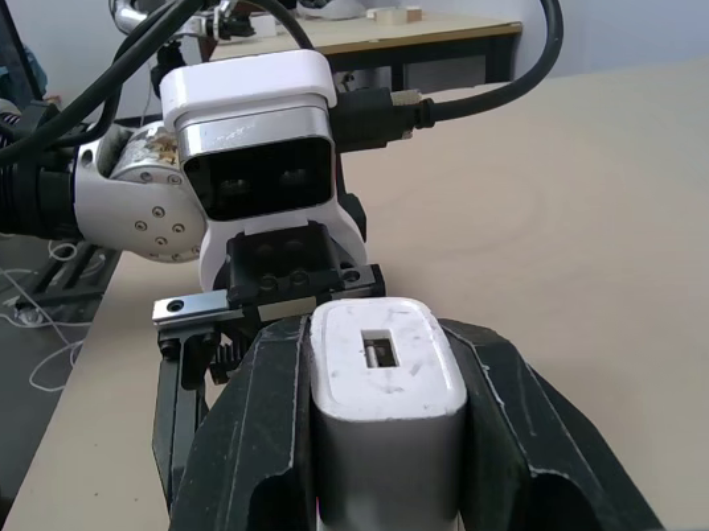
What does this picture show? A dark gripper holds a white, rounded block with a small port in its top, while another white and black robot arm stands behind it at a beige table.
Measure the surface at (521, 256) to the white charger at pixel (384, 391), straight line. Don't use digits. Two hundred sixty-six millimetres
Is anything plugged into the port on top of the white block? No, it's empty
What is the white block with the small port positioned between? It is between the two dark jaws of the gripper in the foreground.
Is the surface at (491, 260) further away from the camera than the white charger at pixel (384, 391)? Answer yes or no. Yes
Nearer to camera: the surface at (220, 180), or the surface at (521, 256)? The surface at (220, 180)
